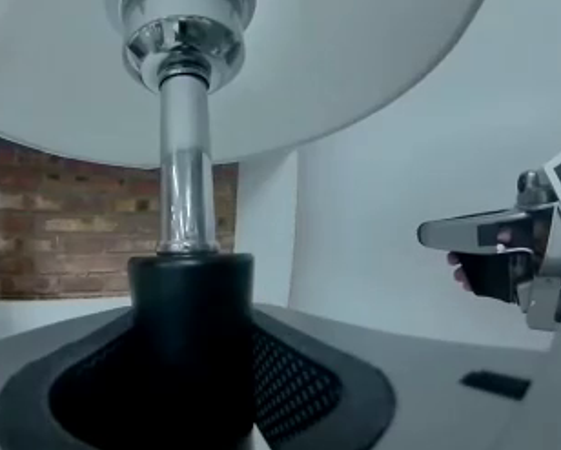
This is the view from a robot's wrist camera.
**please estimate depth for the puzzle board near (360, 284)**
I don't see any puzzle board in this image.

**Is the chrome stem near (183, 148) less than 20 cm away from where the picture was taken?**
Yes

